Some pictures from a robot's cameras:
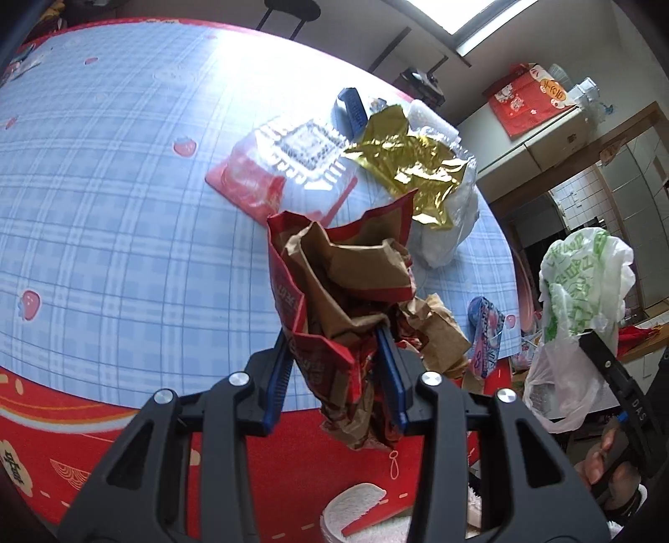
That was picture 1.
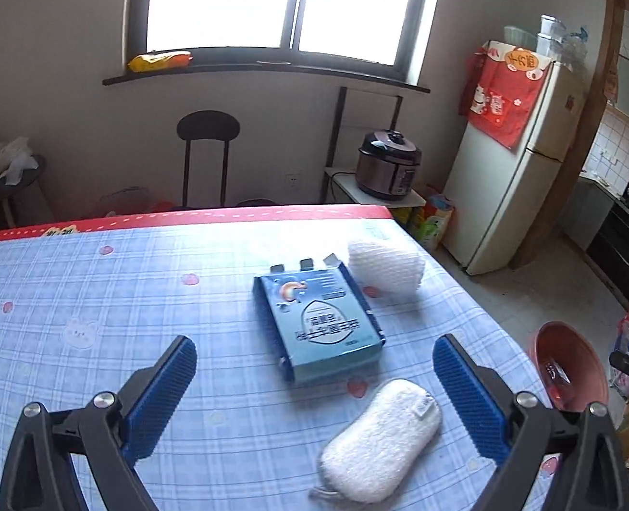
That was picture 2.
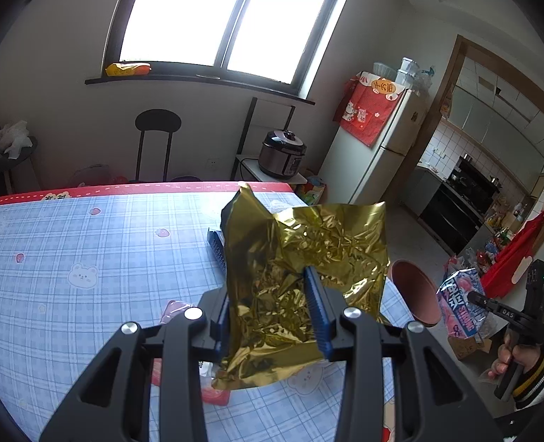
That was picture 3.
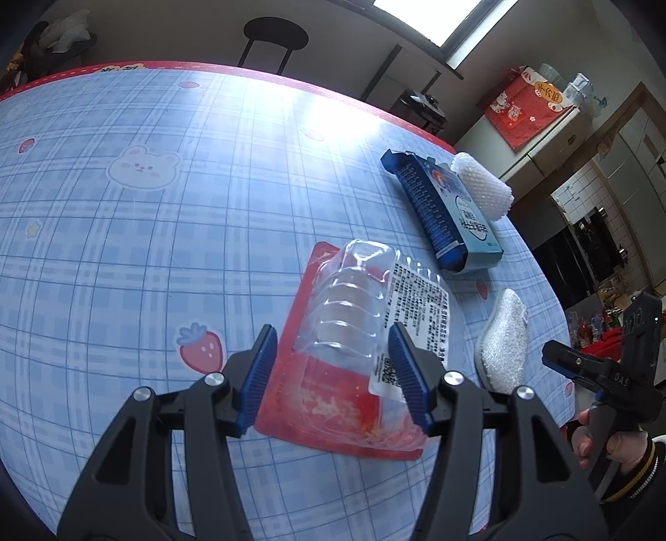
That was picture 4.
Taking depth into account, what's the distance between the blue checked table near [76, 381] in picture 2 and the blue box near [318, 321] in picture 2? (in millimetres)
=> 320mm.
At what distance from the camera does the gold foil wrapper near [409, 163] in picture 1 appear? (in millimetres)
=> 267mm.
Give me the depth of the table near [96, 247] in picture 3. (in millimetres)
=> 308mm.
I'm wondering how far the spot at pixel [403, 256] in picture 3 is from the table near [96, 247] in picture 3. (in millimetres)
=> 2443mm.
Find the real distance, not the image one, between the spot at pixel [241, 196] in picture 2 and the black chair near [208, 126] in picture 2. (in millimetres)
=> 510mm.
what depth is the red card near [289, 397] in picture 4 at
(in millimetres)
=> 128mm.
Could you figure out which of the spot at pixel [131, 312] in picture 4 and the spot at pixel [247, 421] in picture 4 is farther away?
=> The spot at pixel [131, 312] in picture 4.
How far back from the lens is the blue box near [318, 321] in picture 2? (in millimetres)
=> 341mm.
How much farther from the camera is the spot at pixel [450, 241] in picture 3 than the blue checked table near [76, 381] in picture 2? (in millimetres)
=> 2191mm.
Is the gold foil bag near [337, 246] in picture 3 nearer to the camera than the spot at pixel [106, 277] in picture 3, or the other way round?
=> The gold foil bag near [337, 246] in picture 3.
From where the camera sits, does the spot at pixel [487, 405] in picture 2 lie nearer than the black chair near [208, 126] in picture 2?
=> Yes.
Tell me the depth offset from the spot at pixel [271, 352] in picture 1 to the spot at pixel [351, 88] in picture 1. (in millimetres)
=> 244mm.
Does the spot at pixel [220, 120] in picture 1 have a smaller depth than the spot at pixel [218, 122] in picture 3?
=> Yes.
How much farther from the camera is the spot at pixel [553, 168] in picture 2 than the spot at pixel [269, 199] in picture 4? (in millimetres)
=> 1056mm.
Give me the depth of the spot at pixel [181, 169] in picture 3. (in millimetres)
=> 1356mm.
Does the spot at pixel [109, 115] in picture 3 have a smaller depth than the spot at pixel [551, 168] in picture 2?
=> Yes.
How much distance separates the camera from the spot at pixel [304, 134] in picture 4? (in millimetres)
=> 262mm.
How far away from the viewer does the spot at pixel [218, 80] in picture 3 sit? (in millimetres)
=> 1044mm.
